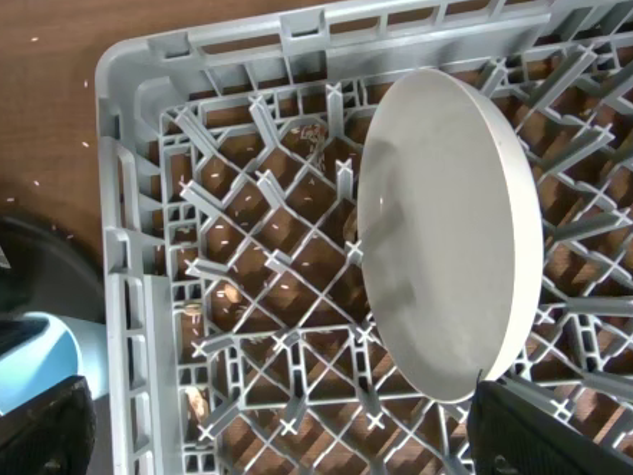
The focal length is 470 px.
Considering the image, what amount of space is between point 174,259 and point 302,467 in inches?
7.62

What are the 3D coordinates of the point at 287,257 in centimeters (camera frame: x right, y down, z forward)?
(-2.4, 1.6, 37.3)

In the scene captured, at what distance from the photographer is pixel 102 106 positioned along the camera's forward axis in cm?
31.4

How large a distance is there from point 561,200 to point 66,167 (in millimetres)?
427

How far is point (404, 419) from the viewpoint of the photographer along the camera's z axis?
0.362 metres

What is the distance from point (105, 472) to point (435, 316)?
0.978ft

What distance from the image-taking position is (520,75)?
0.387 m

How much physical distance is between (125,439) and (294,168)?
241 millimetres

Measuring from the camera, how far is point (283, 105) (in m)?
0.401

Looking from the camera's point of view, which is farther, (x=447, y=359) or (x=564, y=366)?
(x=564, y=366)

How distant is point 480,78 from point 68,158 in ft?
1.213

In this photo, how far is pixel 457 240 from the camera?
0.890 feet

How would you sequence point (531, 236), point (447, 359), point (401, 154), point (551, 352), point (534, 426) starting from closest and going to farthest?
point (534, 426), point (531, 236), point (447, 359), point (401, 154), point (551, 352)

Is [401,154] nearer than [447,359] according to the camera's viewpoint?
No

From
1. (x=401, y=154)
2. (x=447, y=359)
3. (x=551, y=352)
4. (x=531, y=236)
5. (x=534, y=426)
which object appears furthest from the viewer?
(x=551, y=352)

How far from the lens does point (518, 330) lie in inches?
8.19

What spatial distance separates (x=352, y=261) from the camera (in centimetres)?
37.5

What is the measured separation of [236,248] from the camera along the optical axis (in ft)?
1.215

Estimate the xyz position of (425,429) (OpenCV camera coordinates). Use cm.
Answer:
(8.1, 14.4, 35.8)

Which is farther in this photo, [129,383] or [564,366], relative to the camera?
[564,366]

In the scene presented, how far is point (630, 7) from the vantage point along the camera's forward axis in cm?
34.7

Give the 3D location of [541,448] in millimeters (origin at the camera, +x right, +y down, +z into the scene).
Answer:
(34, 32, 73)

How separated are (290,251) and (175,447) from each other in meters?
0.176
